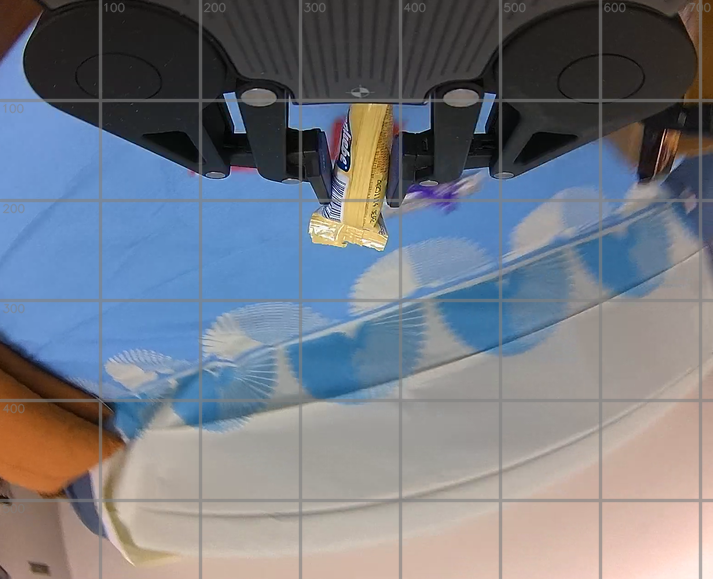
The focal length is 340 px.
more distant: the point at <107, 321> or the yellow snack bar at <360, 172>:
the point at <107, 321>
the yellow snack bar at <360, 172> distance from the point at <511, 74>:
8 cm
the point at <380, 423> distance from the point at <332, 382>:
12 cm
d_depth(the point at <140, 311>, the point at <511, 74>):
44 cm
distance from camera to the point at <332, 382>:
62 cm
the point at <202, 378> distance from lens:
67 cm
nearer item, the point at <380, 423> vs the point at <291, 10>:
the point at <291, 10>
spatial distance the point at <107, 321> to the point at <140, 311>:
8 cm
